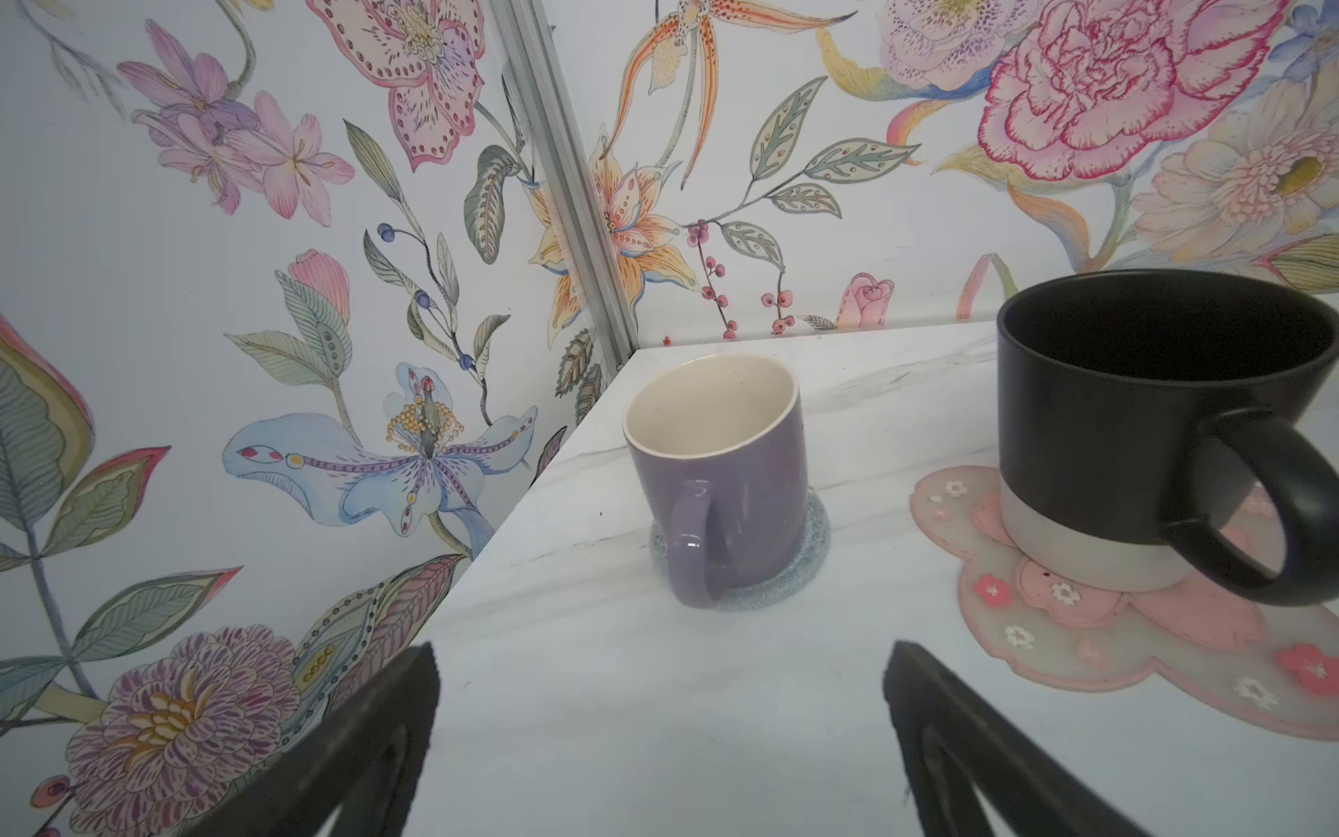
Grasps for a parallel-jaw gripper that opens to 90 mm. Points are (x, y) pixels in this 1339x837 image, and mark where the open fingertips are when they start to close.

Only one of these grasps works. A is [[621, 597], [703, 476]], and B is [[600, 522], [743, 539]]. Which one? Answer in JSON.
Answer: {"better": "A", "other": "slips"}

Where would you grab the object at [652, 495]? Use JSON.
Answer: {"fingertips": [[652, 546], [829, 459]]}

